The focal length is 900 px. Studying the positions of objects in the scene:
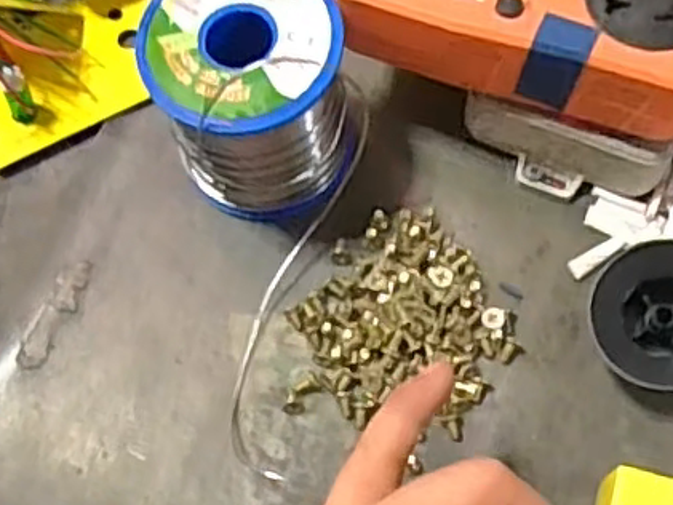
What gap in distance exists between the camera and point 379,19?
30.3cm

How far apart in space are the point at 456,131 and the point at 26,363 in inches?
7.07

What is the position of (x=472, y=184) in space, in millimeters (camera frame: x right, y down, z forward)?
(51, -24, 340)

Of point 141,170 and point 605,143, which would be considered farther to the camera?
point 141,170

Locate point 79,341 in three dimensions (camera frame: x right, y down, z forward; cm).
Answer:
(-9.2, 3.3, 32.1)

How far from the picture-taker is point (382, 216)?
0.33 m

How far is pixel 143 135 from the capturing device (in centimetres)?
35.7

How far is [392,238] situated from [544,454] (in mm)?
93

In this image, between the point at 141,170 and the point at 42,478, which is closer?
the point at 42,478

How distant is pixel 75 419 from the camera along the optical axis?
0.31 m

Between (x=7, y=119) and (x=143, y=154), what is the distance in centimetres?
5.4

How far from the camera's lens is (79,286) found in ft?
1.08

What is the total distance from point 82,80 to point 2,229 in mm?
67

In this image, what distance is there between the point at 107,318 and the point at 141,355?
2.0 centimetres

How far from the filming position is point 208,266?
33.1 cm

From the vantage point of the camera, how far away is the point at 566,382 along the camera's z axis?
1.006ft

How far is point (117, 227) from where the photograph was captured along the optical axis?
34.1cm

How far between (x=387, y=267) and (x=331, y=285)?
0.83 inches

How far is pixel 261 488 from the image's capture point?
293 millimetres

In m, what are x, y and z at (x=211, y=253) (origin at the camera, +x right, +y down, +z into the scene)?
(-0.046, 0.001, 0.333)

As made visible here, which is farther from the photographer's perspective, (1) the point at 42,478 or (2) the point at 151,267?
(2) the point at 151,267
